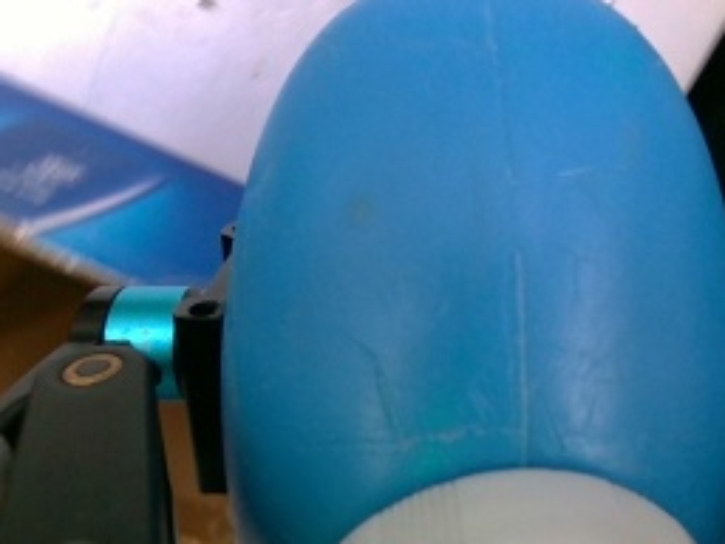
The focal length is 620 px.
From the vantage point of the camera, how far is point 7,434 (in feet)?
0.244

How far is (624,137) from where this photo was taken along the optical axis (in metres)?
0.069

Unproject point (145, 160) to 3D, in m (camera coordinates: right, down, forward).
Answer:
(-0.107, -0.056, 0.308)

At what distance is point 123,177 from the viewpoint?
10.76 inches

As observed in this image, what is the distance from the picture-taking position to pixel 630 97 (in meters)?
0.071

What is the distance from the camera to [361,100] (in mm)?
73

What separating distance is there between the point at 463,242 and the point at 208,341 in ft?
0.135

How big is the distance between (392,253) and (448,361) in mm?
13

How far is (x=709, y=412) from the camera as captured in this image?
6.4 centimetres

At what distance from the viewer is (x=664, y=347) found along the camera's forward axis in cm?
6.3

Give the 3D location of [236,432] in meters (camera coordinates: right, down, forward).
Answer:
(-0.014, 0.018, 0.071)

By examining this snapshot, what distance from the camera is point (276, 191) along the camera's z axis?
7.4 centimetres

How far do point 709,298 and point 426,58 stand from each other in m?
0.043

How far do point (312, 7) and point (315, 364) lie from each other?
291 millimetres

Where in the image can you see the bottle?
(482,279)

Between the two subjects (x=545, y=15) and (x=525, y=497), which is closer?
(x=525, y=497)

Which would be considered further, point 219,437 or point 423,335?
point 219,437

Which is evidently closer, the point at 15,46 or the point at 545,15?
the point at 545,15
